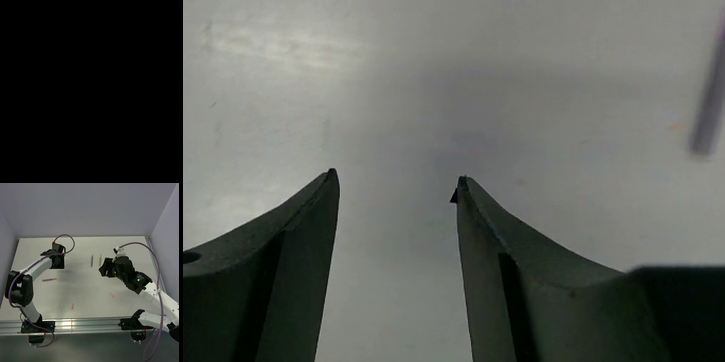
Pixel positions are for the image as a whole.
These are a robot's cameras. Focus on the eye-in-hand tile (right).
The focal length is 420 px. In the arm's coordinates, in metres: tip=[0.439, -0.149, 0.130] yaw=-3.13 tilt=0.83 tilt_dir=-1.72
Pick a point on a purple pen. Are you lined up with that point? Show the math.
Purple pen: pixel (721, 68)
Spot straight below the gripper: (377, 151)
Offset right in the image ≈ 0.230 m
Offset up in the image ≈ 0.055 m
Image right, in the arm's axes = (cos(yaw), sin(yaw)) = (cos(-3.13), sin(-3.13)) = (-1.000, -0.012)
Image up, in the arm's axes = (-sin(yaw), cos(yaw)) = (0.012, -1.000)
Move = offset right × image right + offset up × image up = 0.230 × (-1.000, -0.012) + 0.055 × (0.012, -1.000) = (-0.229, -0.058) m
Target = tip + move = (0.439, -0.149) + (-0.229, -0.058) = (0.210, -0.207) m
Distance to move = √((-0.229)² + (-0.058)²) = 0.236 m
Lined up (within 0.02 m)? 0.236 ≥ 0.02, so no
